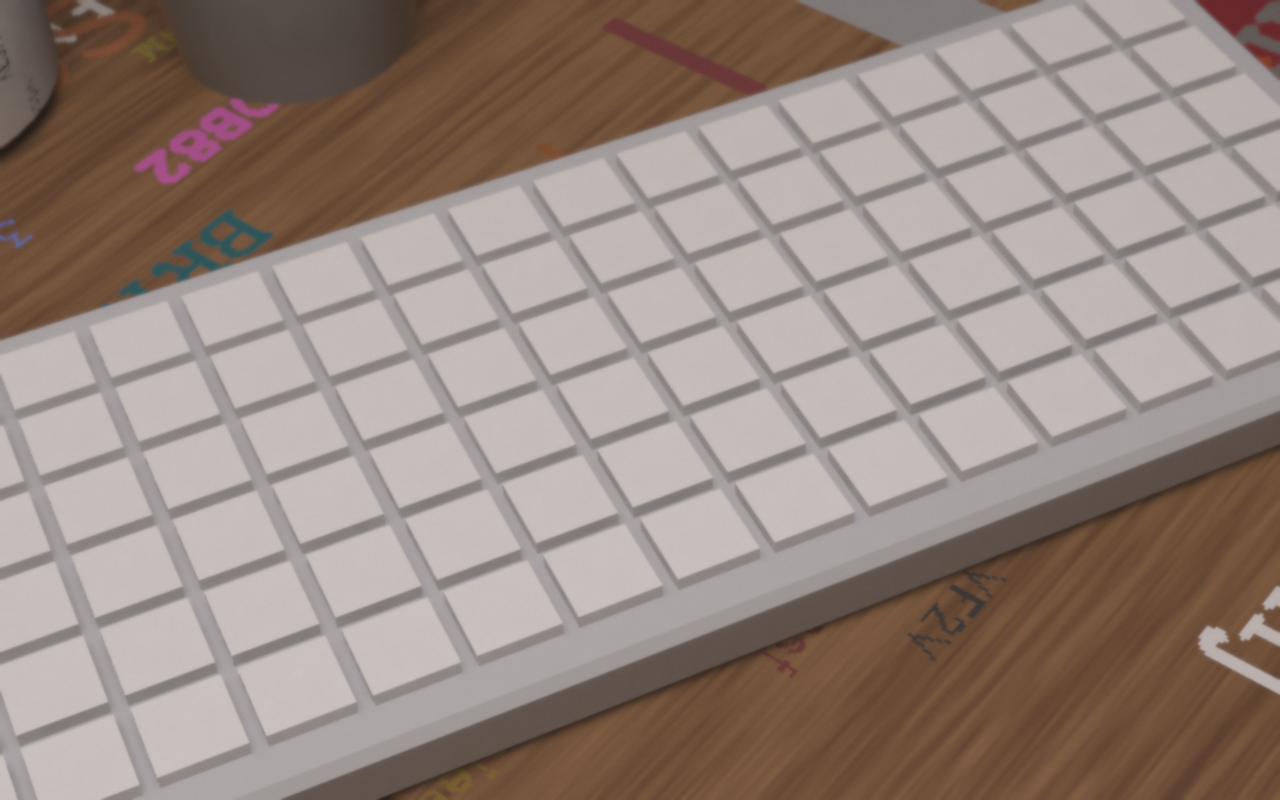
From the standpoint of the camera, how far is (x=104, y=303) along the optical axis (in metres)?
0.505

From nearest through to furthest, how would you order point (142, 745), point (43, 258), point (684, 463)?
point (142, 745)
point (684, 463)
point (43, 258)

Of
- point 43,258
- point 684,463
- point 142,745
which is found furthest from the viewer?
point 43,258

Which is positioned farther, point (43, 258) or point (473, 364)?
point (43, 258)

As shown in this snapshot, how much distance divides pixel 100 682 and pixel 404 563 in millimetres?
56

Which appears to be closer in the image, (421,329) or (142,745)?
(142,745)

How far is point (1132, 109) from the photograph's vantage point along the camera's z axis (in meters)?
0.511

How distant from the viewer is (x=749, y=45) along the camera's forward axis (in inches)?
21.92

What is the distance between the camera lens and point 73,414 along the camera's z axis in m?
0.458

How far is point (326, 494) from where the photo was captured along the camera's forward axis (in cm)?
44.1

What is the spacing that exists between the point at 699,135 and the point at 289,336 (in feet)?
0.330

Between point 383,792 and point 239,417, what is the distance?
0.283 ft

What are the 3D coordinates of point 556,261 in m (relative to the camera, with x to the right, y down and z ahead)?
(-0.017, -0.028, 0.482)

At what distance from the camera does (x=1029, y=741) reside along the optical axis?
41.6cm

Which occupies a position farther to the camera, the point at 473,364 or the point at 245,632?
the point at 473,364

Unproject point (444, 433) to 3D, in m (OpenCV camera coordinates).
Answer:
(-0.036, 0.006, 0.450)

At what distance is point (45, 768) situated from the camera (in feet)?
1.313

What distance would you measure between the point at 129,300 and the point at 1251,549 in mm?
224

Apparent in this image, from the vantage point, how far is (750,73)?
0.549 m

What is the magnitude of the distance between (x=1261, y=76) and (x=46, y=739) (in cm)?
28.8

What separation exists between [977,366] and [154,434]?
6.16 inches

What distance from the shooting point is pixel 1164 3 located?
0.533 meters

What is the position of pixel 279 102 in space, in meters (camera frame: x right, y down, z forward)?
(-0.082, -0.068, 0.549)
